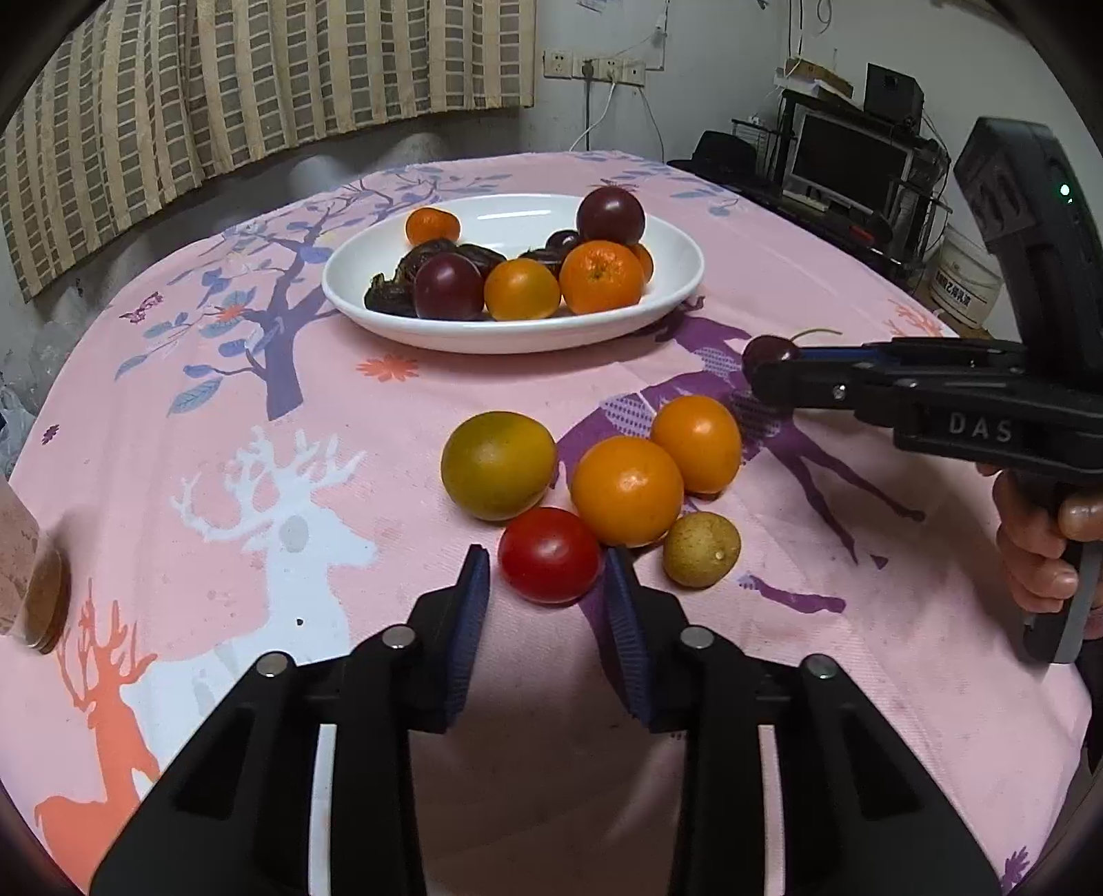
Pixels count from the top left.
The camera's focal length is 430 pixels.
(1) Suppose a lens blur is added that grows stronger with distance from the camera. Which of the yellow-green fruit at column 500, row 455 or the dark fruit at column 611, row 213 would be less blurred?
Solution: the yellow-green fruit
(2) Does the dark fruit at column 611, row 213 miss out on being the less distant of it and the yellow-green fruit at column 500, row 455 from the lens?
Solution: yes
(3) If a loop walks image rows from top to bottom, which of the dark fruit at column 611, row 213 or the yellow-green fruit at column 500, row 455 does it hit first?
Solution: the dark fruit
